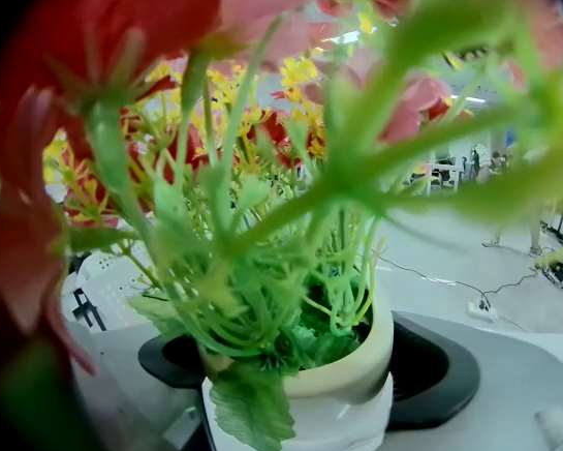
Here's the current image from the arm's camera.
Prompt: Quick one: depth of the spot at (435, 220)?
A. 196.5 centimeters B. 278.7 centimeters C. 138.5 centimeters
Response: C

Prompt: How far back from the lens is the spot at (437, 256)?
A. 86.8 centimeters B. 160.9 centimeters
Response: A

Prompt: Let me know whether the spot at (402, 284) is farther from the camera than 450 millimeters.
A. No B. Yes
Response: B

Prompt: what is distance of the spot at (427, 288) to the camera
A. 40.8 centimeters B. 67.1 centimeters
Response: B

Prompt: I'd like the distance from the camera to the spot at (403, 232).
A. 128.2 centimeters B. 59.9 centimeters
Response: A

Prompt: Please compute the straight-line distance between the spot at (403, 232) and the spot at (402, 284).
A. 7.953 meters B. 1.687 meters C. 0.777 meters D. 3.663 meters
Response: C

